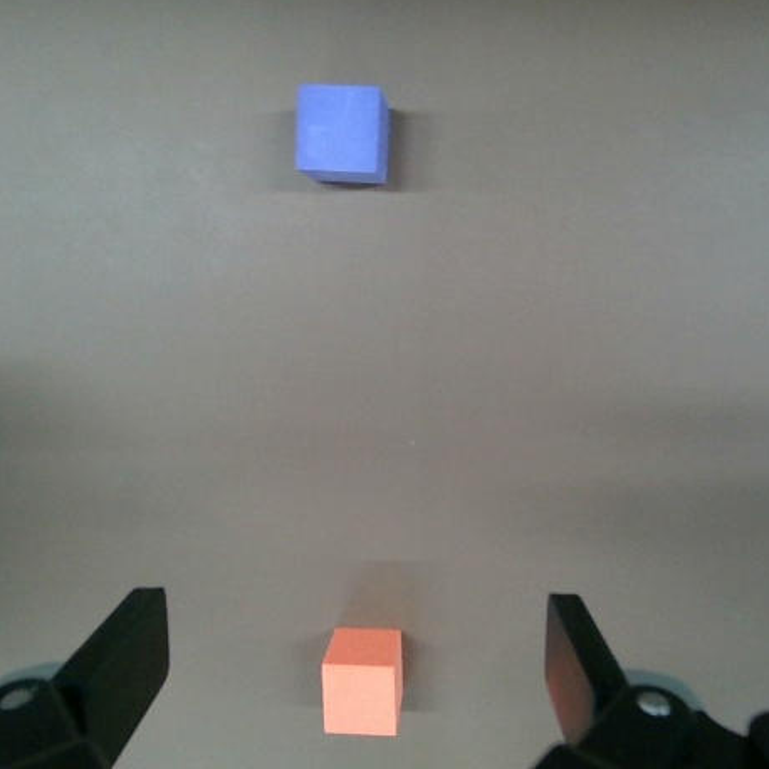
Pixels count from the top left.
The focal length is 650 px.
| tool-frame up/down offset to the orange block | down by 0.236 meters |
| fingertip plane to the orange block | 0.340 meters |
